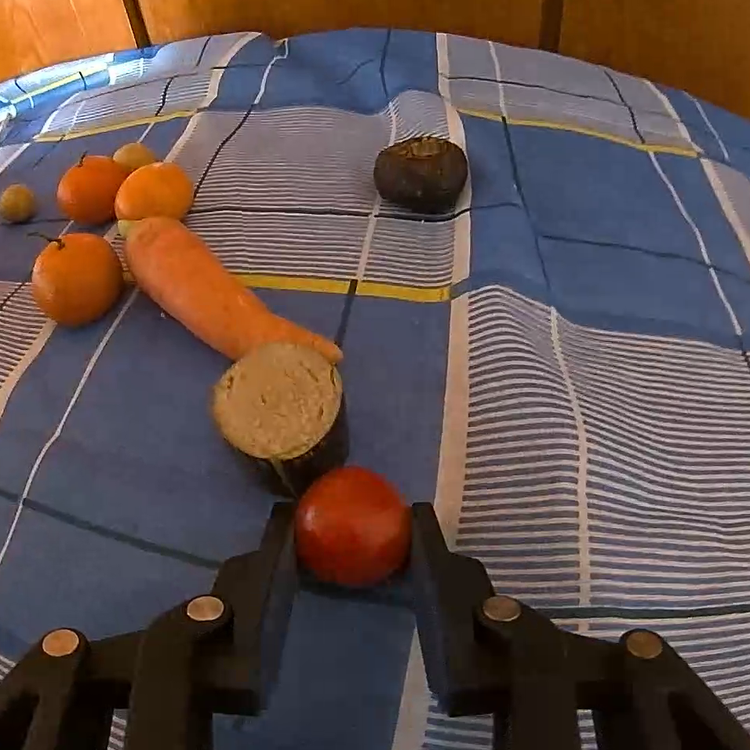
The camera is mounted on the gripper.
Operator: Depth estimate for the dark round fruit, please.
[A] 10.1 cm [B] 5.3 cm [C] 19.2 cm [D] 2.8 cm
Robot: C
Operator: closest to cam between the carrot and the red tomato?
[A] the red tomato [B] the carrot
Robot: A
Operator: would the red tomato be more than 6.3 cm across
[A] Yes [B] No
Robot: B
